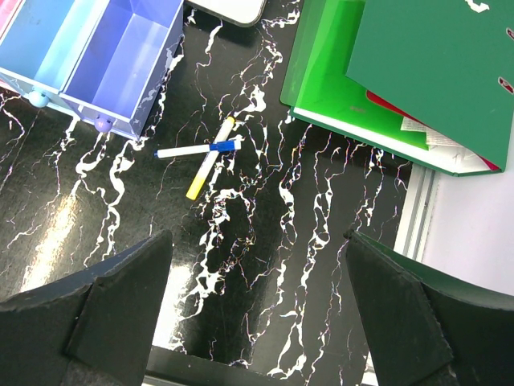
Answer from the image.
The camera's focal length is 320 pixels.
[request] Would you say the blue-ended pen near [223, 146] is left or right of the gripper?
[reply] Left.
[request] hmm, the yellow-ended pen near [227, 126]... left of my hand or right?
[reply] Left.
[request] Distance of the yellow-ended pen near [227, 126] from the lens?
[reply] About 43.0 cm.
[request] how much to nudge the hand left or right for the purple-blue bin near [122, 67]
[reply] 17.9 cm to the left.
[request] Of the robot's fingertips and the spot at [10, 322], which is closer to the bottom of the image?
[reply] The spot at [10, 322].
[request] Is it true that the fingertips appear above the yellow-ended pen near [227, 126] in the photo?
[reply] No.
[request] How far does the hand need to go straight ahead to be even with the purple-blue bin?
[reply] About 31.5 cm.
